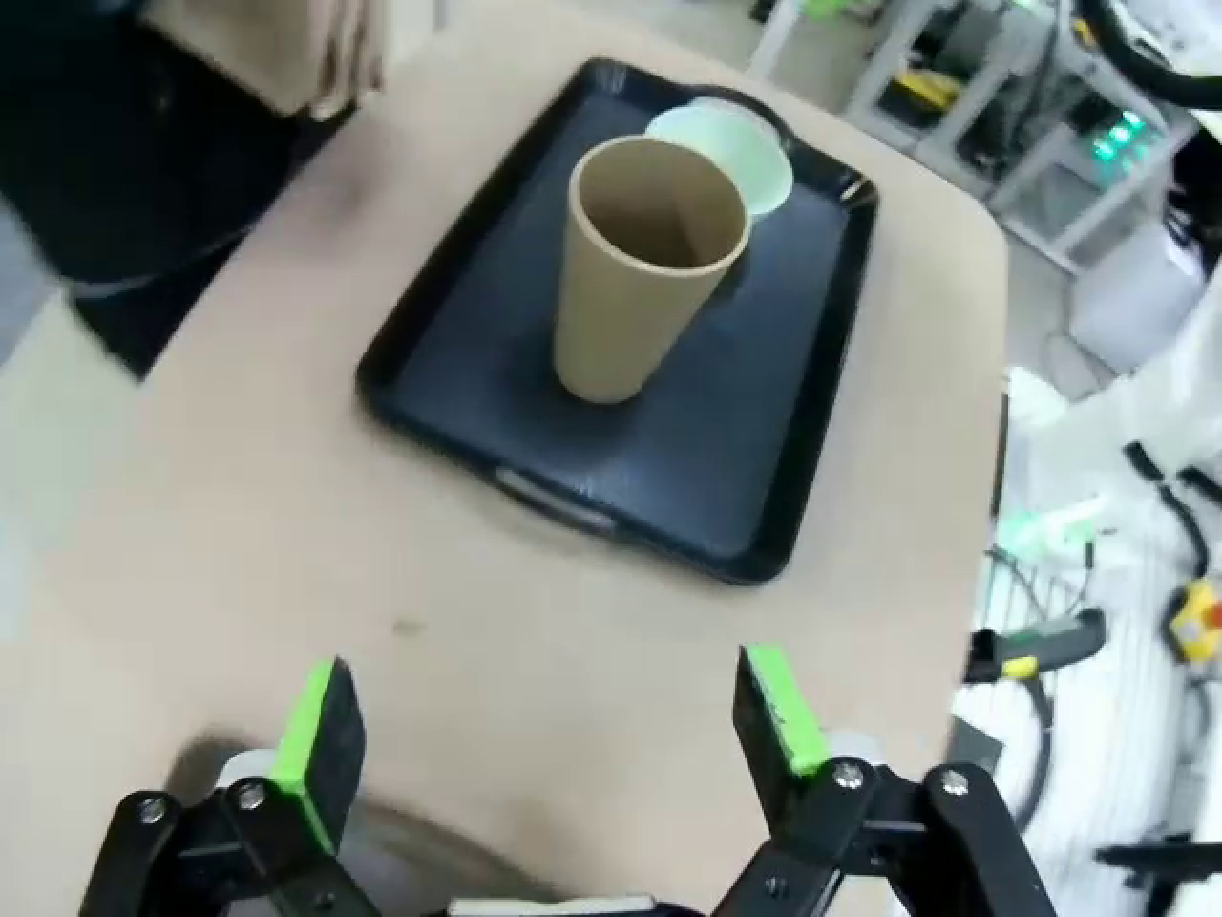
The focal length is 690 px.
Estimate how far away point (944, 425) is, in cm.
50.6
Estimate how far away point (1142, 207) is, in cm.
206.3
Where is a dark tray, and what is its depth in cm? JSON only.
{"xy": [697, 469], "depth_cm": 44.8}
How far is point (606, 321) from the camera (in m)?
0.347
